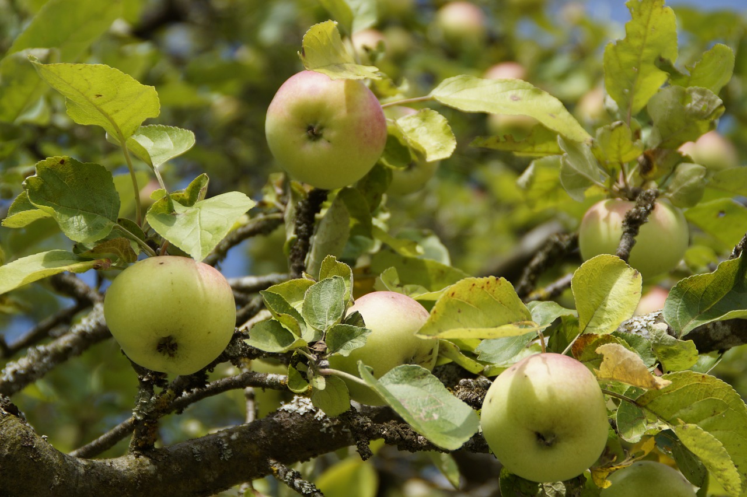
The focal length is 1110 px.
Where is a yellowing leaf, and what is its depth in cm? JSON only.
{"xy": [626, 368], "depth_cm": 49.5}
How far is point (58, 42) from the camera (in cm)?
76.9
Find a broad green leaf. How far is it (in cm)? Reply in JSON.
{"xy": [509, 101], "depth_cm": 60.9}
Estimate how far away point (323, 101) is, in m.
0.585
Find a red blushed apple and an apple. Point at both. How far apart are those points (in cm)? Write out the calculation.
Red blushed apple: at (325, 129), depth ≈ 58.8 cm
Apple: at (171, 313), depth ≈ 50.3 cm
Offset across the image ≈ 11.4 cm
Depth offset = 58.8 - 50.3 = 8.5 cm
Total distance = √(offset across the image² + depth offset²) = √(11.4² + 8.5²) = 14.2 cm
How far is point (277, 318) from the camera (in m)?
0.521
